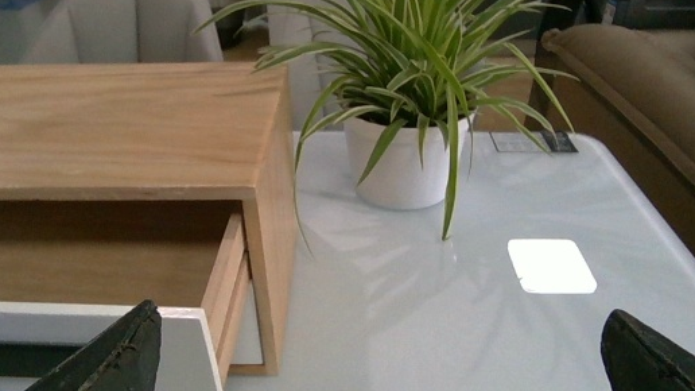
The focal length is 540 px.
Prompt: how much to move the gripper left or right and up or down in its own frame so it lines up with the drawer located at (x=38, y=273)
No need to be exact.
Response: left by 25cm, down by 19cm

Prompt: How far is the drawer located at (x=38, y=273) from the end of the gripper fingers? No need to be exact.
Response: about 41cm

